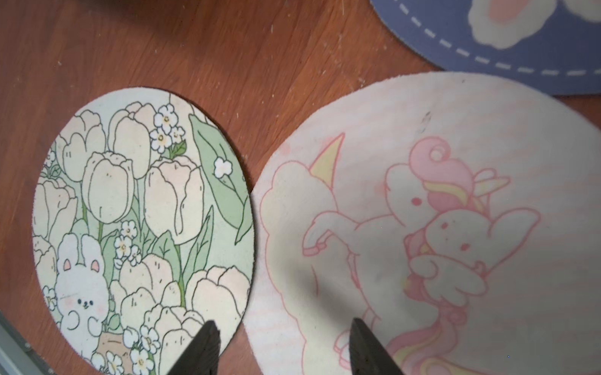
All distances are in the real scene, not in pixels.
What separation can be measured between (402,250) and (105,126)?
188mm

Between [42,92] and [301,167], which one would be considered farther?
[42,92]

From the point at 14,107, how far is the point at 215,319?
0.213m

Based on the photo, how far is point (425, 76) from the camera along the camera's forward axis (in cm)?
11.5

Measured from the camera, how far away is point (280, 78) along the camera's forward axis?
0.131 meters

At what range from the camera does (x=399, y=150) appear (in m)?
0.118

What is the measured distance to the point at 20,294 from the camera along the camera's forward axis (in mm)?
180

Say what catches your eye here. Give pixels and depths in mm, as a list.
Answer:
- pink unicorn coaster (446, 242): 114 mm
- green tulip coaster (143, 235): 152 mm

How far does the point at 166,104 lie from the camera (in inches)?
5.77

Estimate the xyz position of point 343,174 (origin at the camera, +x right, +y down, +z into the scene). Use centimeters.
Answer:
(2.0, -0.6, 12.4)

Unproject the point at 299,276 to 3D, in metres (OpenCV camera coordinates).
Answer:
(-0.001, 0.042, 0.129)

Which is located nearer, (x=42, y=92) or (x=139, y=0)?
(x=139, y=0)

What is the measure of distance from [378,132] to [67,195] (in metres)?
0.202

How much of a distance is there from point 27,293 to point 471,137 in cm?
30.0

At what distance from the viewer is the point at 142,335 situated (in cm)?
15.3

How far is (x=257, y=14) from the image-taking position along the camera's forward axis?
0.440ft

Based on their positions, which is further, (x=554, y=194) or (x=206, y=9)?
(x=206, y=9)

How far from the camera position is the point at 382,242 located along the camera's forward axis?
0.120 metres
